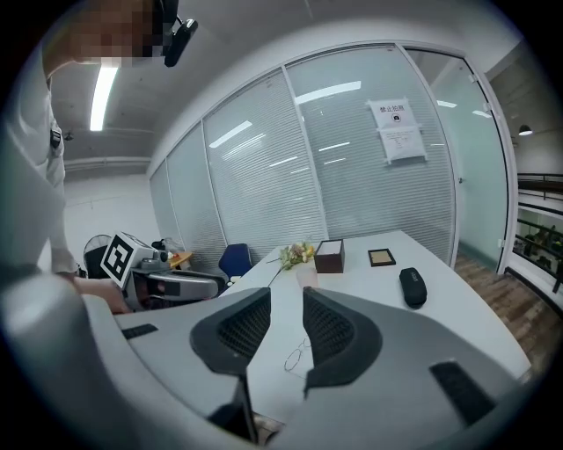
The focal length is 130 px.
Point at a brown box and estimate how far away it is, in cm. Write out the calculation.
Pixel: (325, 263)
Endpoints: (314, 256), (344, 256)
Apparent size = 344 - 314 = 30 px
Actual size ≈ 13.1 cm
Distance = focal length · actual size / apparent size = 130 · 13.1 / 30 = 56.8 cm
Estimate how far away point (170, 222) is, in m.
2.064
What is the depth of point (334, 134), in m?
0.850
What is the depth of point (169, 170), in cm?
178.2
